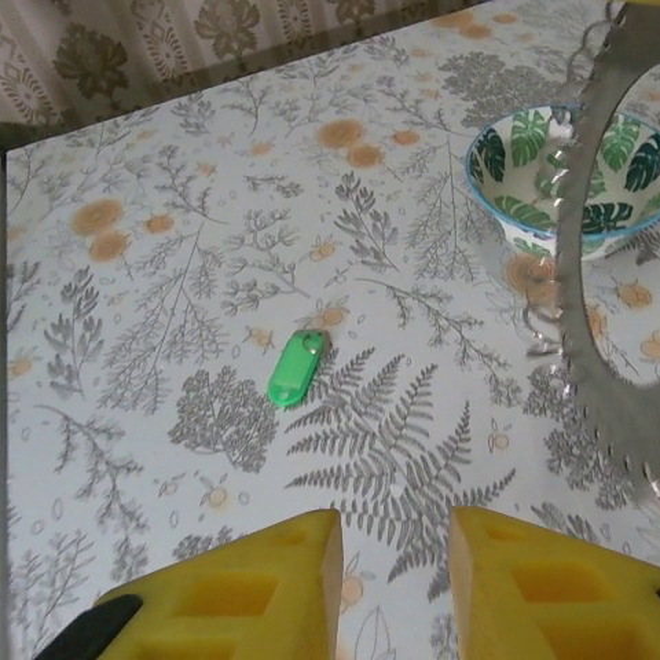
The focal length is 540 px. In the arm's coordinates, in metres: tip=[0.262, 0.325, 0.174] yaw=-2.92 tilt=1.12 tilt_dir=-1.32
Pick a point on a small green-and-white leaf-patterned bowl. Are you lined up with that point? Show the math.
Small green-and-white leaf-patterned bowl: at (637, 184)
Going straight down, the gripper lands: below the image
Error right in the image ≈ 0.146 m
Error up in the image ≈ 0.244 m
Image right, in the arm's axes = (cos(yaw), sin(yaw)) = (cos(-2.92), sin(-2.92)) = (-0.976, -0.220)
Image up, in the arm's axes = (-sin(yaw), cos(yaw)) = (0.220, -0.976)
Move = error right * image right + error up * image up = 0.146 * (-0.976, -0.220) + 0.244 * (0.220, -0.976) = (-0.089, -0.270) m
New position = tip + move = (0.262, 0.325) + (-0.089, -0.270) = (0.173, 0.055) m
Length of the move = sqrt((-0.089)^2 + (-0.270)^2) = 0.284 m
Lined up (within 0.02 m)? 0.284 >= 0.02, so no
